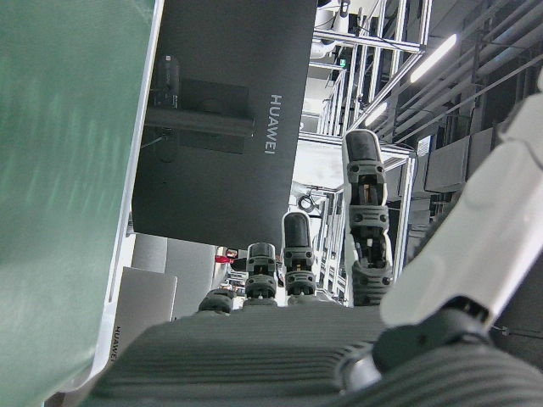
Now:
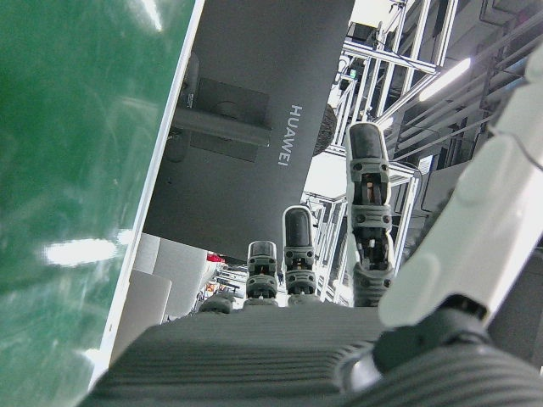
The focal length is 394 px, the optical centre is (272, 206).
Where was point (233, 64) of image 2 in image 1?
[211, 62]
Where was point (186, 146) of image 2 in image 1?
[176, 146]
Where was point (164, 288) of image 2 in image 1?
[171, 287]
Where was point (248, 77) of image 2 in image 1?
[226, 73]
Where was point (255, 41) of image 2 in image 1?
[230, 38]
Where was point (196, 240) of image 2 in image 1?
[196, 236]
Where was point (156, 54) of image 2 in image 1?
[120, 51]
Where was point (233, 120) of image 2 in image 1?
[216, 115]
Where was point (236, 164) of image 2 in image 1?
[225, 157]
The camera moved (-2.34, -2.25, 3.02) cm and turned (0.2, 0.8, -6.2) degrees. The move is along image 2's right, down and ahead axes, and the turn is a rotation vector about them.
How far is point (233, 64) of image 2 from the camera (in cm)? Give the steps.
In image 1: (211, 62)
Lens distortion: small
Corrected for the turn = (211, 62) rotated by (-0.2, -0.8, 6.2) degrees = (221, 57)
Shift in x = 221 − 233 = -12 px
Pixels from centre = 221 − 272 = -51 px
Depth = (focal length × move right − pixels from centre × move ahead) / shift = (394 × (-2.34) − (-51) × 3.02) / (-12) = (-921.96 − (-154.02)) / (-12) = -767.94 / (-12) = 64.0 cm
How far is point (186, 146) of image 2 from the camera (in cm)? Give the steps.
In image 1: (176, 146)
Lens distortion: small
Corrected for the turn = (176, 146) rotated by (-0.2, -0.8, 6.2) degrees = (177, 137)
Shift in x = 177 − 186 = -9 px, too small to triangulate
Depth by eye ≈ 70.5 cm
